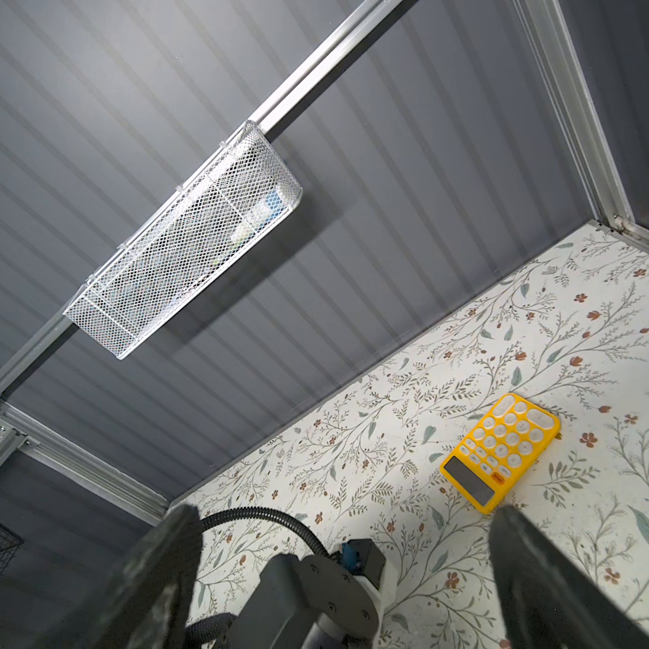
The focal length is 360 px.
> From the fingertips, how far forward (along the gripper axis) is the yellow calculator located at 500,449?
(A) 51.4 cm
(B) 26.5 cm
(B)
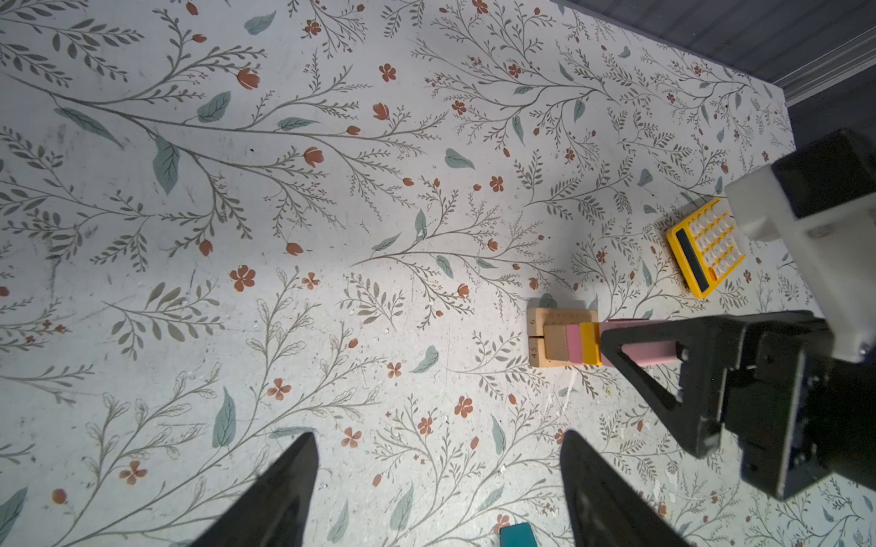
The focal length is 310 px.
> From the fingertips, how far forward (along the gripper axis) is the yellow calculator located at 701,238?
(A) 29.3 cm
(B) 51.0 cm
(A)
